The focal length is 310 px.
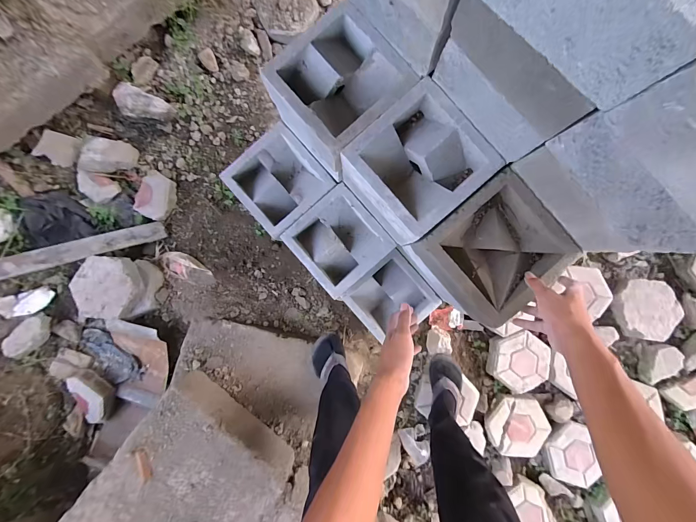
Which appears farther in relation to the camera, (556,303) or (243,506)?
(243,506)

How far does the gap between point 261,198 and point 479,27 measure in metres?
0.537

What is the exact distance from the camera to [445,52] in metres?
0.454

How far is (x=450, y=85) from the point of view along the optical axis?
19.56 inches

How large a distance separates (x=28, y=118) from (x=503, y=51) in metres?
1.306

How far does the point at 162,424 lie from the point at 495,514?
0.815 meters

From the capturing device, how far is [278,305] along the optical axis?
1112 millimetres

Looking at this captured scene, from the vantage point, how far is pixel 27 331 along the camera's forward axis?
1.045 metres

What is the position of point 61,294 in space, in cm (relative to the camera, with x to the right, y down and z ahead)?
(-102.1, 12.1, 110.1)

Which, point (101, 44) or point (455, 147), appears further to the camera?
point (101, 44)

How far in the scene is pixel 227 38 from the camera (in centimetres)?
109.2

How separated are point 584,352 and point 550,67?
33.9 cm

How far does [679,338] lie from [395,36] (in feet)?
4.566

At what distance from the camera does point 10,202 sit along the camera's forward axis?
3.430ft

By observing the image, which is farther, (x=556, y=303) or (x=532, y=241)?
(x=532, y=241)

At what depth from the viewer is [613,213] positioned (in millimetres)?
415

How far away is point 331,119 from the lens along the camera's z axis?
21.16 inches

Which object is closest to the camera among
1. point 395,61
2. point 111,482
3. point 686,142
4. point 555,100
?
point 686,142

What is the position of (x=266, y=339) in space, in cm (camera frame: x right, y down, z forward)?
(-26.9, 25.9, 101.8)

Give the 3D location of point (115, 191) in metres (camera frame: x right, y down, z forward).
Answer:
(-0.821, -0.244, 1.092)

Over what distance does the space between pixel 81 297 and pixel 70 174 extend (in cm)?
45.1

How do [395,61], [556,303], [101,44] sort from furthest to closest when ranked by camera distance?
[101,44], [395,61], [556,303]

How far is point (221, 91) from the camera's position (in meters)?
1.122
